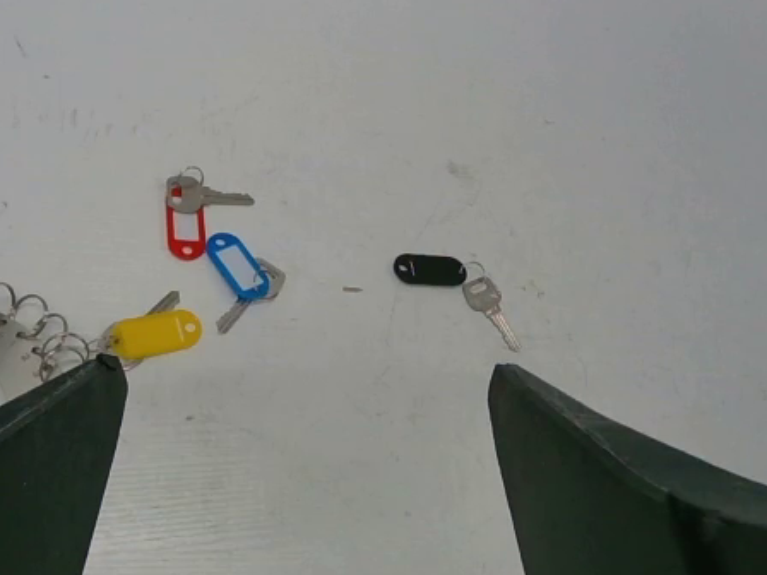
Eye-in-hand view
Would you say the blue-tagged key at column 228, row 252 is less than 6 in from the gripper's fingertips? -> No
How far must the fingertips go to be at the black-tagged key at column 418, row 269 in inches? Answer in a sentence. -> Distance is 11 in.
The yellow key at column 151, row 334 sits on which side of the fingers, left or right? Answer in a sentence. -> It's left for the yellow key at column 151, row 334.
the metal key at column 483, row 295 less than 24 in from the end effector fingertips -> Yes
What's the approach distance from the fingertips to the yellow key at column 151, row 334 in inches? Answer in a sentence. -> I'd say 5 in.
